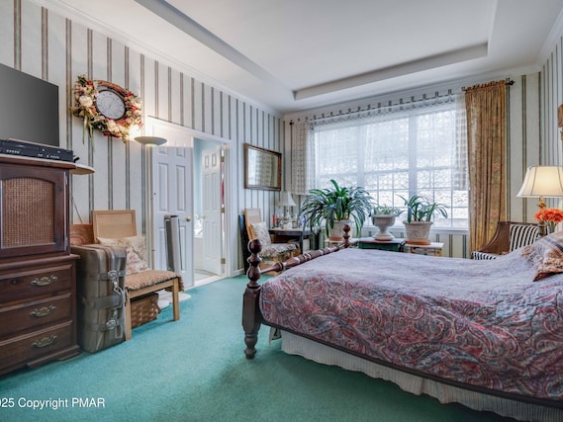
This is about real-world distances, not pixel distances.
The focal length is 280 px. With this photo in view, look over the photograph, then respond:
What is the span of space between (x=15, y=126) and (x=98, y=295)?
1.39m

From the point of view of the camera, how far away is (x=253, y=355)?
193 centimetres

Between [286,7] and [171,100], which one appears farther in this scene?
[171,100]

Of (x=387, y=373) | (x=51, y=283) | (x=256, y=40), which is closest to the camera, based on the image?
(x=387, y=373)

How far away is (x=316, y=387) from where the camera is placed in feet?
5.24

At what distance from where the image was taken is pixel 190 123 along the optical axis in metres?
3.64

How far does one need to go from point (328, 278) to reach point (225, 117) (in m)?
3.24

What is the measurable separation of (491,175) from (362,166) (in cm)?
180

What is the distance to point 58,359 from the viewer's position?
1985mm

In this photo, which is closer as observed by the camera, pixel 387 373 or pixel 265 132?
pixel 387 373

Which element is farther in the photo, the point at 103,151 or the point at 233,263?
the point at 233,263

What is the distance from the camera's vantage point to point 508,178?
3.53 metres

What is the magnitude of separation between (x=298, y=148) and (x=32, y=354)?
4340 millimetres

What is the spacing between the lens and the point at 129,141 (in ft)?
9.88

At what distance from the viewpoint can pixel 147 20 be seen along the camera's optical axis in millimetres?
2650

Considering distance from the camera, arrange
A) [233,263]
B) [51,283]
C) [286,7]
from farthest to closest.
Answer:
1. [233,263]
2. [286,7]
3. [51,283]

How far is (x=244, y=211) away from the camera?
14.6ft

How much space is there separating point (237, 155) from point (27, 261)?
2.94 metres

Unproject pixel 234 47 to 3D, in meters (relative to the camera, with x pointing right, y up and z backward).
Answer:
(-0.55, 1.94, -3.35)

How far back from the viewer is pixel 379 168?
450 cm

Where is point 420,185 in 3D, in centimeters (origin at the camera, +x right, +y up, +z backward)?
(212, 39, -417)

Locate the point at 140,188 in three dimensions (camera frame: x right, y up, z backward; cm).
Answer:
(-153, 25, -312)

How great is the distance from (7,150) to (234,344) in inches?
77.1
